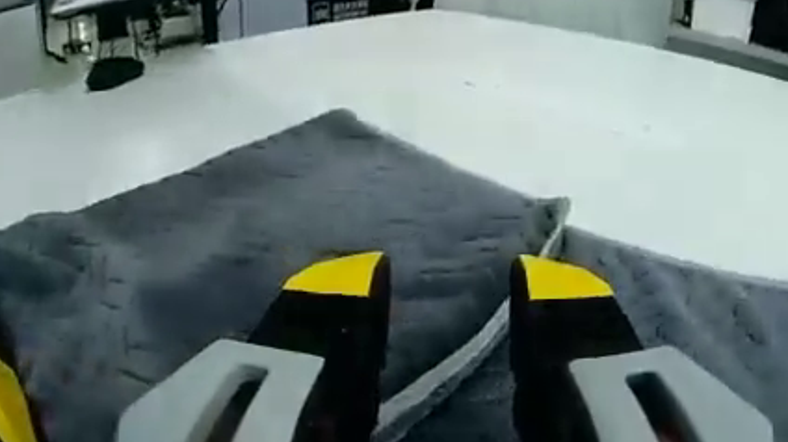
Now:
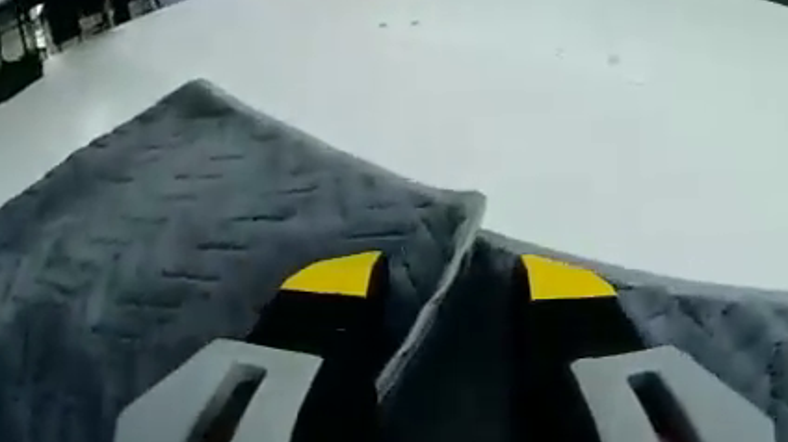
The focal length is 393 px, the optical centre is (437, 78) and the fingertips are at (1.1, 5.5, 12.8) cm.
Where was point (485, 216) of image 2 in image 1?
[563, 213]
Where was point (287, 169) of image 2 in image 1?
[431, 179]
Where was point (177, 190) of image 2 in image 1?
[347, 186]
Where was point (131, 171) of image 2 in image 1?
[297, 171]
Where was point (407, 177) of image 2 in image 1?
[510, 190]
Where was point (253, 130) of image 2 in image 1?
[400, 152]
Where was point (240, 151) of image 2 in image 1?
[393, 166]
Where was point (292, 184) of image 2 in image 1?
[436, 189]
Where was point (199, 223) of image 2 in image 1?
[363, 216]
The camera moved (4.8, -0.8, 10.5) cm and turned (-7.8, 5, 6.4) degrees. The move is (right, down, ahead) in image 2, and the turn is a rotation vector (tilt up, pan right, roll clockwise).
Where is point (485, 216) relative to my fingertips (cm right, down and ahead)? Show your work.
Match in image 1: (563, 213)
Lens distortion: too large to triangulate
Estimated depth ≈ 15.7 cm
Right of the camera ≈ 2.0 cm
Down from the camera ≈ 5.8 cm
Offset = (right, down, depth) − fingertips = (2.0, 5.8, 15.7) − (1.1, 5.5, 12.8) = (0.9, 0.3, 2.9) cm
Between the fingers? no
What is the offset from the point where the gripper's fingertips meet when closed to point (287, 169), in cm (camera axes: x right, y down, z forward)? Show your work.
Match in image 1: (431, 179)
Lens distortion: too large to triangulate
Estimated depth ≈ 16.8 cm
Right of the camera ≈ -6.9 cm
Down from the camera ≈ 4.2 cm
Offset = (right, down, depth) − fingertips = (-6.9, 4.2, 16.8) − (1.1, 5.5, 12.8) = (-8.0, -1.3, 4.0) cm
Between the fingers? no
